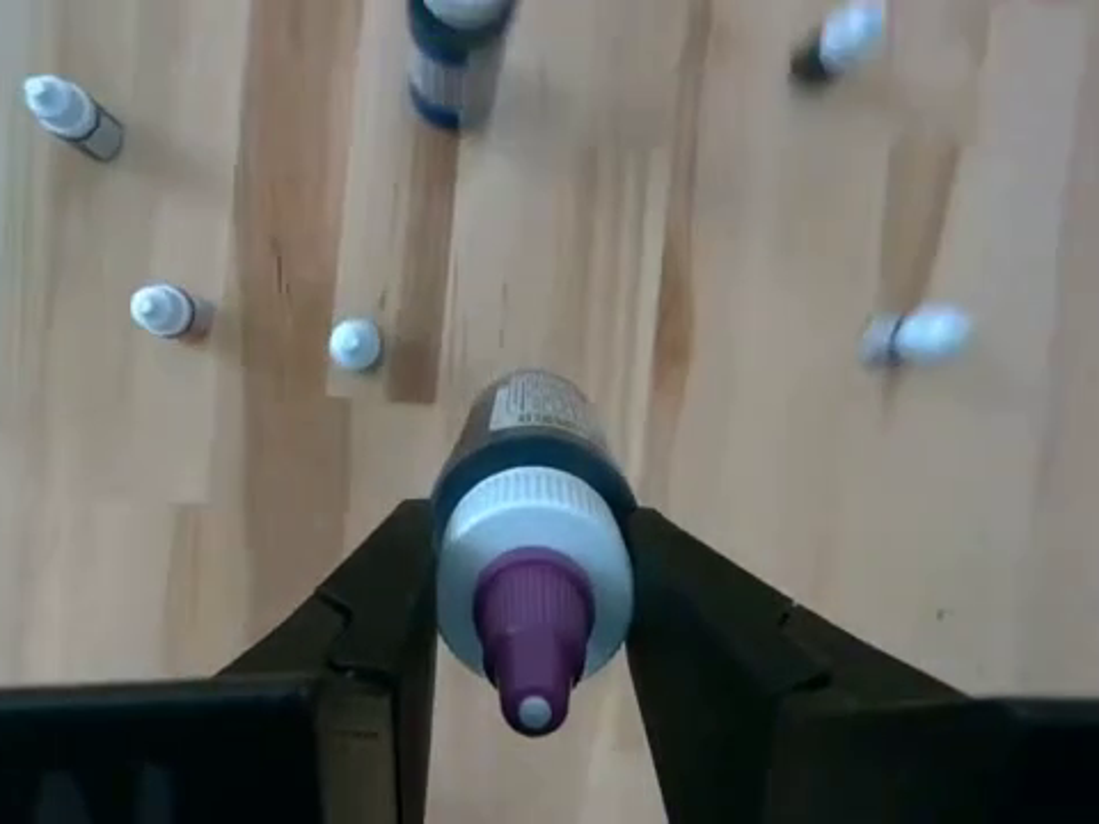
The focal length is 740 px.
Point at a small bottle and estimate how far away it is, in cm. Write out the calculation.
Location: (62, 106)
Opposite edges: (29, 77), (116, 155)
Span in the image = sqrt((116 - 29)^2 + (155 - 77)^2) = 117 px
True span ≈ 4.0 cm
Depth = focal length * true span / span in the image = 740 * 4.0 / 117 = 25.3 cm
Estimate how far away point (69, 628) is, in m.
0.292
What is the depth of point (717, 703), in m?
0.074
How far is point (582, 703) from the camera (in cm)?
31.0
